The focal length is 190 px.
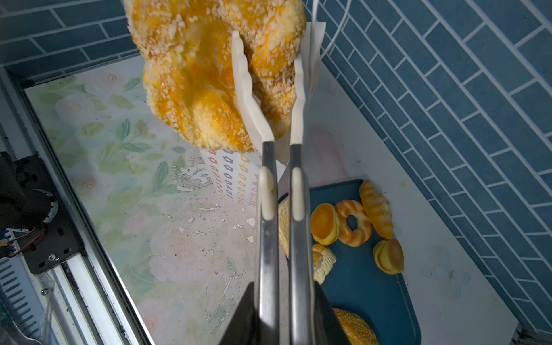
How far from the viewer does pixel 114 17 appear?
0.45 metres

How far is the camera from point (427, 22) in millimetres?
401

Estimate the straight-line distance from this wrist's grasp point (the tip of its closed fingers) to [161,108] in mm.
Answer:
131

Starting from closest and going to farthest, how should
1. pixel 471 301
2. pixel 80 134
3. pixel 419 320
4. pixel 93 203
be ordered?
1. pixel 93 203
2. pixel 80 134
3. pixel 419 320
4. pixel 471 301

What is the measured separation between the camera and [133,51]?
533mm

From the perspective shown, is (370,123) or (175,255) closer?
(175,255)

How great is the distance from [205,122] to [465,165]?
23.74 inches

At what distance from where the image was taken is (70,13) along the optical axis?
406mm

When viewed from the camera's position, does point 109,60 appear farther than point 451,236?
No

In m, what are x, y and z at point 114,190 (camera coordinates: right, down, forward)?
(-0.337, 0.018, 0.393)

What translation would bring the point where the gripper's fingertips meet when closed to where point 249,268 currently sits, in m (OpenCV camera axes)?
(-0.065, 0.123, 0.316)

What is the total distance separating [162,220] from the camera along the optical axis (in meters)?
0.40

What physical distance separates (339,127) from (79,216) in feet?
2.07

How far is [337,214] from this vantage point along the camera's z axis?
46.3 centimetres

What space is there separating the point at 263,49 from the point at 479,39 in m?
0.47

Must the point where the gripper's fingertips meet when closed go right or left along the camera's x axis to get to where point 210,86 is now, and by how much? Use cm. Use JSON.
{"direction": "left", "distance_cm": 4.8}

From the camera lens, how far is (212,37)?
0.13 m

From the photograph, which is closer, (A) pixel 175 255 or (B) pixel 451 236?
(A) pixel 175 255

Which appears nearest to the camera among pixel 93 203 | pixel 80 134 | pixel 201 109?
pixel 201 109

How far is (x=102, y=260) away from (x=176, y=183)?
18.1 cm

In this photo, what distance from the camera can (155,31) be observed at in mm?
120

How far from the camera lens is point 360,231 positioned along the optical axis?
461 mm

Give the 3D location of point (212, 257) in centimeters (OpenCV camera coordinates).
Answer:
(-14.0, 14.8, 40.1)

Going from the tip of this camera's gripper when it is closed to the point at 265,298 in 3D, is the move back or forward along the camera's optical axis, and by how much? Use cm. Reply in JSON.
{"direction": "back", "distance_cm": 2.9}

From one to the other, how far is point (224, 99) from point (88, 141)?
0.46 meters

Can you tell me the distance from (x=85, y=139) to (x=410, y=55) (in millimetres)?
738

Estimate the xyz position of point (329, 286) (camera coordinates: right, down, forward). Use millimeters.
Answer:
(108, 221, 434)
